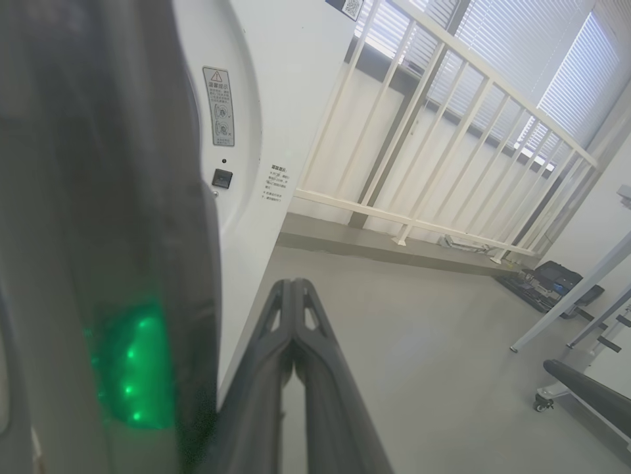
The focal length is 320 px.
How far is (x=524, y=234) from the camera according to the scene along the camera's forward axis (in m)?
2.124

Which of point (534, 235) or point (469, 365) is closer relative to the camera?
point (469, 365)

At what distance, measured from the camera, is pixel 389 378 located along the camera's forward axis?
0.911 m

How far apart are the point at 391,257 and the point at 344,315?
622mm

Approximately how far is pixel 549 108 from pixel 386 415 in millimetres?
1936

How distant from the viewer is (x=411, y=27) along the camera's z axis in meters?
1.211

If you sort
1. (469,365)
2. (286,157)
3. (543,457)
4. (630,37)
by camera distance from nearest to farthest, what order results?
(286,157), (543,457), (469,365), (630,37)

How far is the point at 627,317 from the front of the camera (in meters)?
1.026

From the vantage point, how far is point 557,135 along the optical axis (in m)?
1.770

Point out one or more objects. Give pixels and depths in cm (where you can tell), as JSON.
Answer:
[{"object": "washing machine door", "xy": [78, 198]}, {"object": "white railing", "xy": [439, 108], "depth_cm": 143.0}]

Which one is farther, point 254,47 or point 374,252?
point 374,252

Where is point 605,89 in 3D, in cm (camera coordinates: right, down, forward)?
(176.3, -89.7, 195.4)

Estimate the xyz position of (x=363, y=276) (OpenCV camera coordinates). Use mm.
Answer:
(208, 173, 1424)

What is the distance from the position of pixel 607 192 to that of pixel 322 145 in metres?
1.885

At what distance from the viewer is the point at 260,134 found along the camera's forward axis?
37.4 centimetres

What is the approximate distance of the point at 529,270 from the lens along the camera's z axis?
2.162 metres

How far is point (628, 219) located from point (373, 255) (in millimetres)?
1576

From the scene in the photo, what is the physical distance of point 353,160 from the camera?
4.858 ft
